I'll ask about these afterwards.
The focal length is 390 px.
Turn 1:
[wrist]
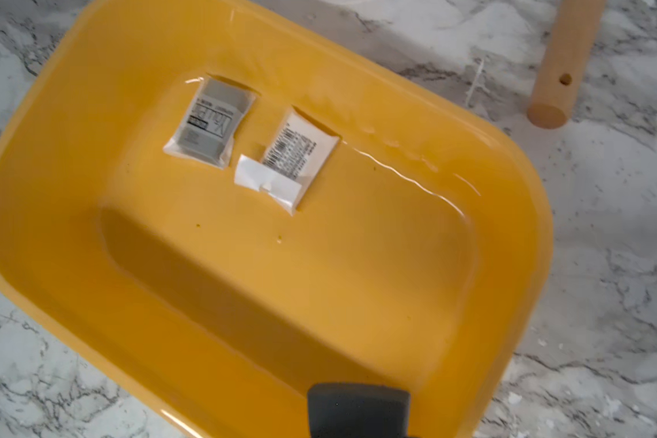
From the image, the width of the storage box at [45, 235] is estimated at 7 inches.
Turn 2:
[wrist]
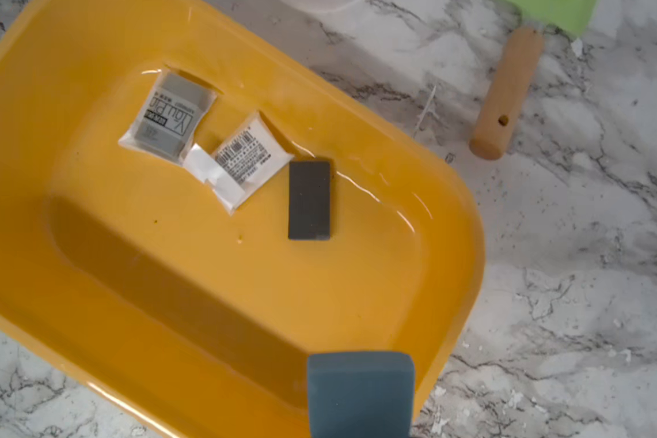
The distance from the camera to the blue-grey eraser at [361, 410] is 3 inches.
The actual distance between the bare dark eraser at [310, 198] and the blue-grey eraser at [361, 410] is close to 6 inches.
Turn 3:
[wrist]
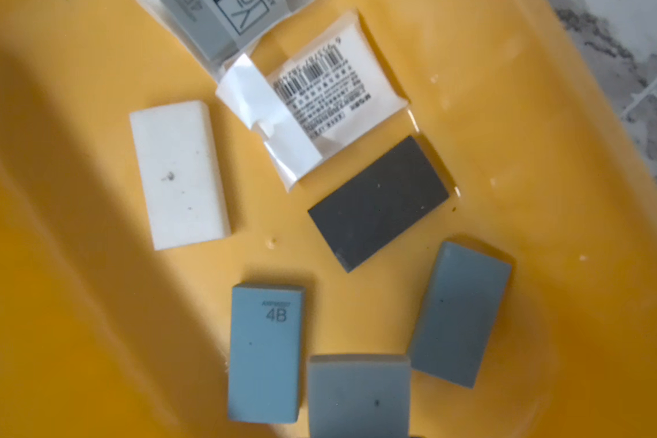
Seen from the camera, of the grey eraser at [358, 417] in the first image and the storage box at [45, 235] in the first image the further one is the storage box.
